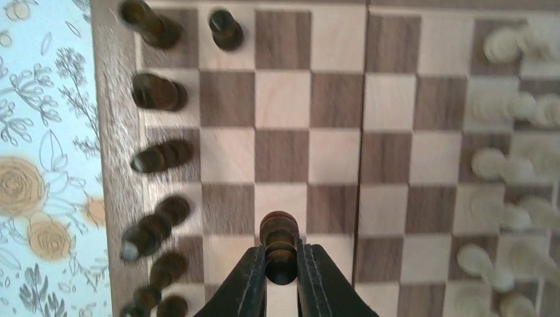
Question: Give me the direct distance from the surface at <488, 263> to the surface at <422, 146>.
Answer: It's about 7 centimetres.

Question: The surface at <273, 151> from the surface at <26, 15>, distance?
Answer: Roughly 17 centimetres.

Question: How much distance separates the camera from the surface at <451, 84>?
Answer: Roughly 16 centimetres.

Question: Where along the depth axis is the surface at <422, 146>, counting from the camera?
Answer: It's about 16 centimetres away.

Question: What is the true 3D distance from the surface at <135, 184> to the surface at <451, 84>?
Answer: Close to 18 centimetres.

Question: the depth at the surface at <273, 151>?
Answer: About 16 centimetres.

